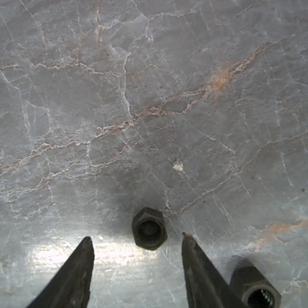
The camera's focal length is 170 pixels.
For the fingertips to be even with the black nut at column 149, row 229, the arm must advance 1.7cm.
